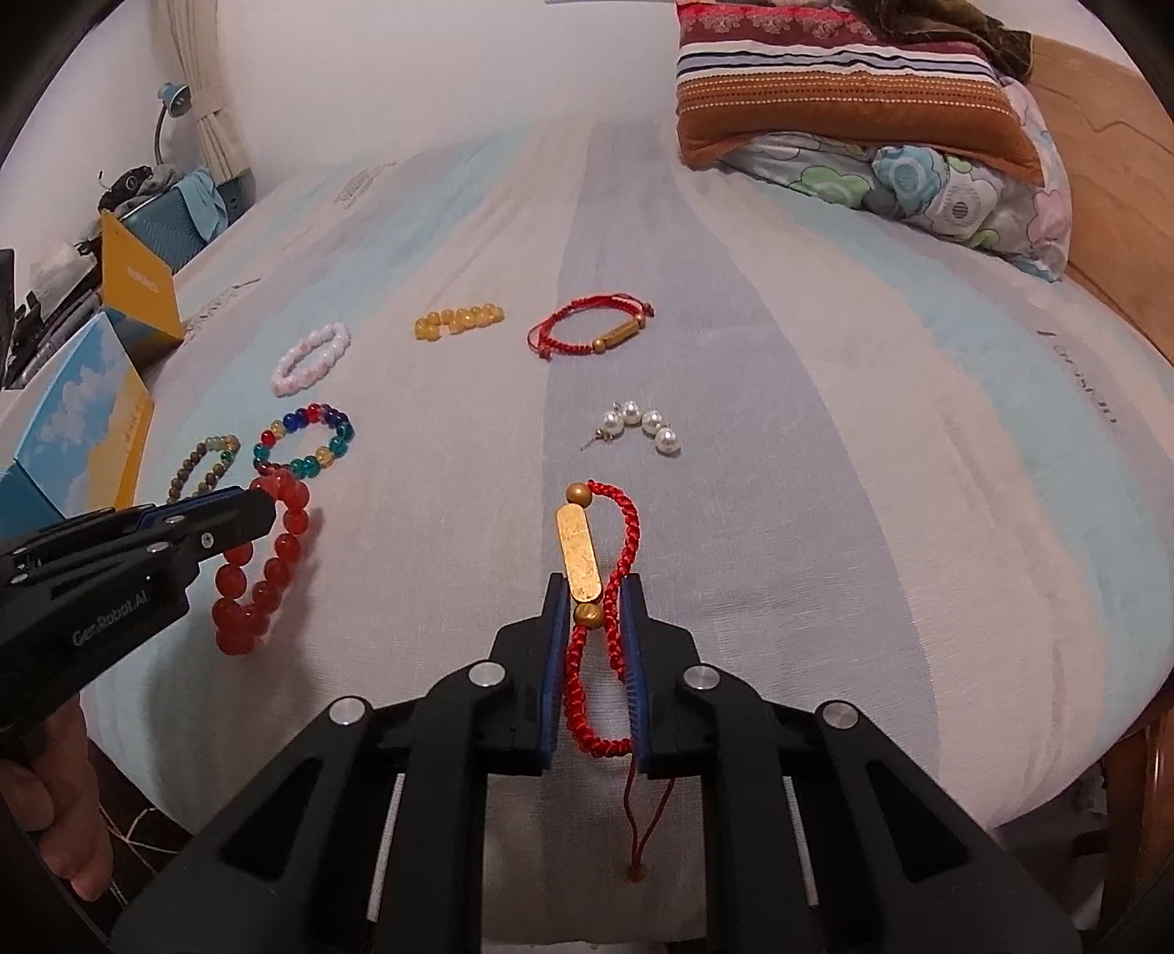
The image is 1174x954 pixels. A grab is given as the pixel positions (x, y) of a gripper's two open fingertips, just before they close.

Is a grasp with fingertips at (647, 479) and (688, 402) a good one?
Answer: No

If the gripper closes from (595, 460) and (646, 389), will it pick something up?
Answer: Yes

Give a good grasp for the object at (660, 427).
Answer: [[561, 416], [725, 450]]

